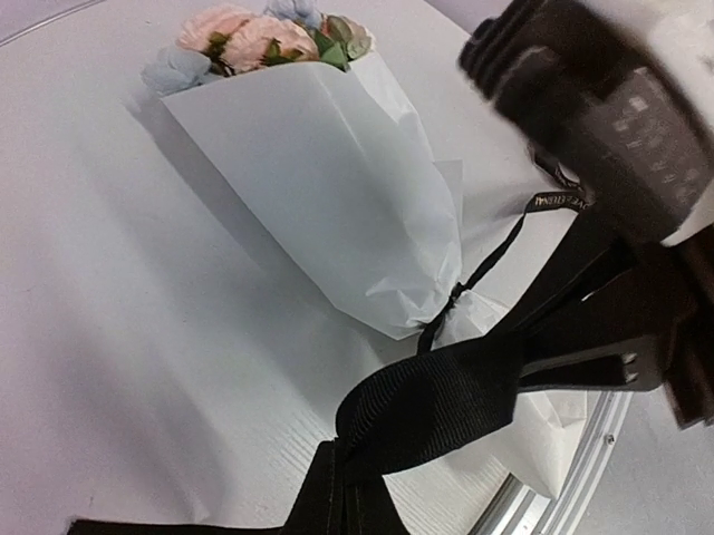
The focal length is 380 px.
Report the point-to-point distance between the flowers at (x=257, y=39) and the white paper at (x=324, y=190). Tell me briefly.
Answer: roughly 15.5 cm
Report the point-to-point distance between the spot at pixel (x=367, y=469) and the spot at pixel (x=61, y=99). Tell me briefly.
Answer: roughly 40.6 cm
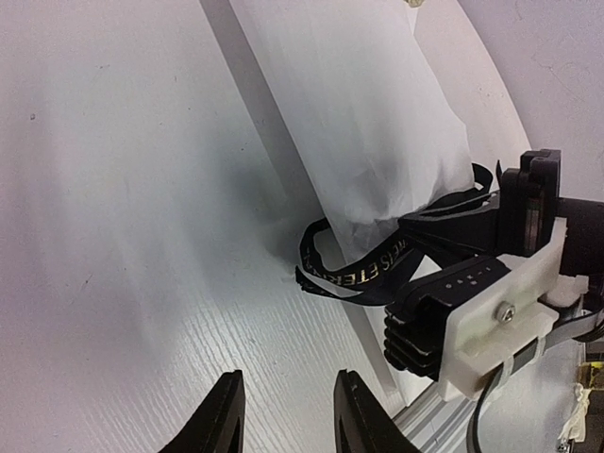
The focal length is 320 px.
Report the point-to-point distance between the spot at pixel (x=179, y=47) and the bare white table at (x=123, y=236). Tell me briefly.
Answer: roughly 15.4 cm
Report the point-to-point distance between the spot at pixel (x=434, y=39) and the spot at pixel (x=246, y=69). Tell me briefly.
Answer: roughly 35.3 cm
